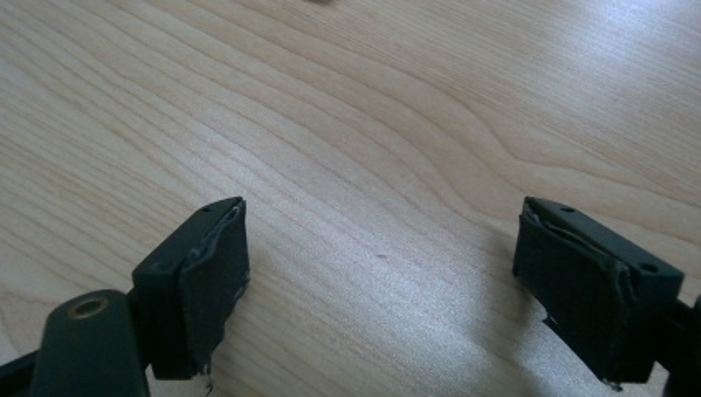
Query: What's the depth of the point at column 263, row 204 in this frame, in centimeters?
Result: 11
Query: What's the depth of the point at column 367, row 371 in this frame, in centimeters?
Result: 9
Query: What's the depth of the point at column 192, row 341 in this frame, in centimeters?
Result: 6
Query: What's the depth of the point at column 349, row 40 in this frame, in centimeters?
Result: 14
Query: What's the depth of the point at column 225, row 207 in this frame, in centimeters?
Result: 8
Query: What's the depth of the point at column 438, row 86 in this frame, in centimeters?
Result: 13
